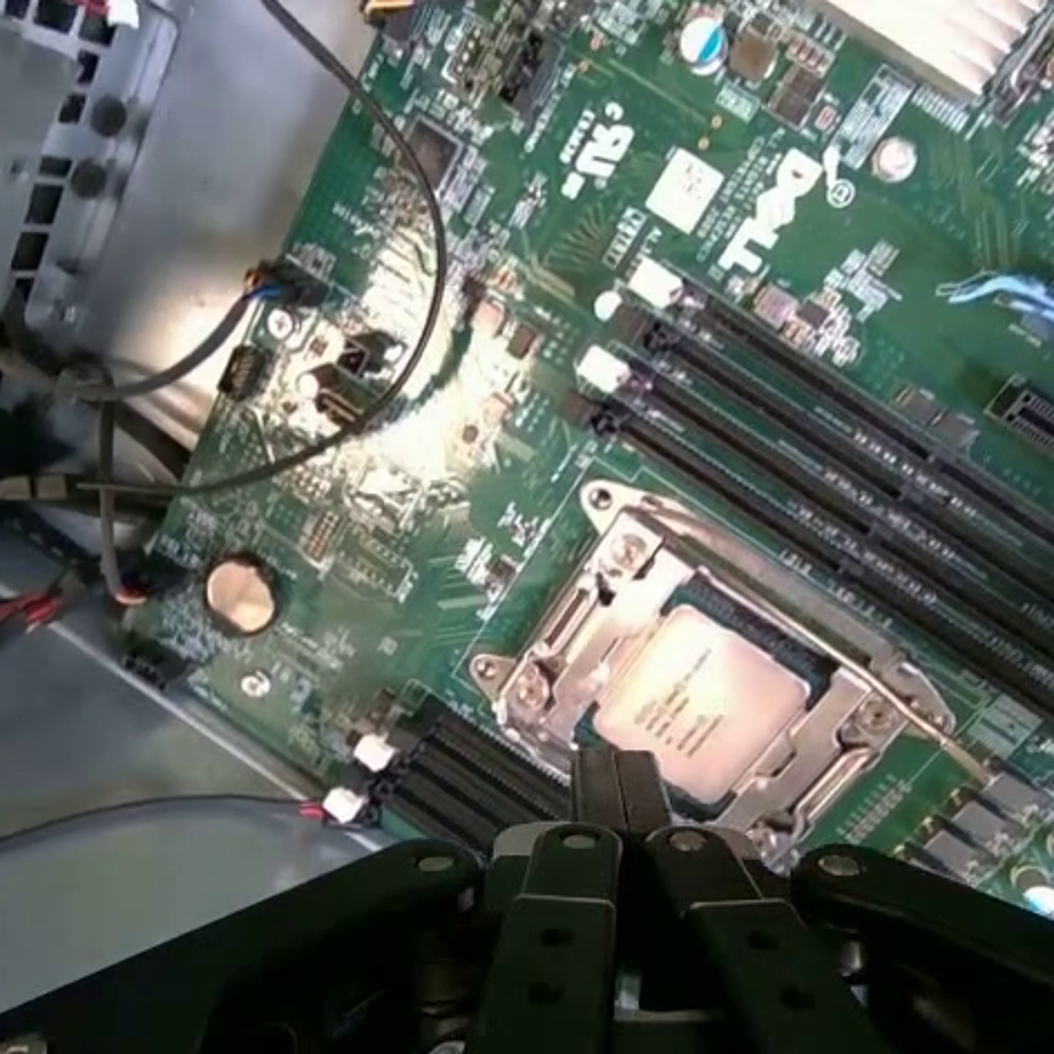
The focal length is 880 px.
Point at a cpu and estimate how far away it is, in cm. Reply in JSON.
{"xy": [693, 700], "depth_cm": 21.0}
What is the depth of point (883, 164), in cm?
17.2
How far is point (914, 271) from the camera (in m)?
0.178
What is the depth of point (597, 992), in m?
0.078
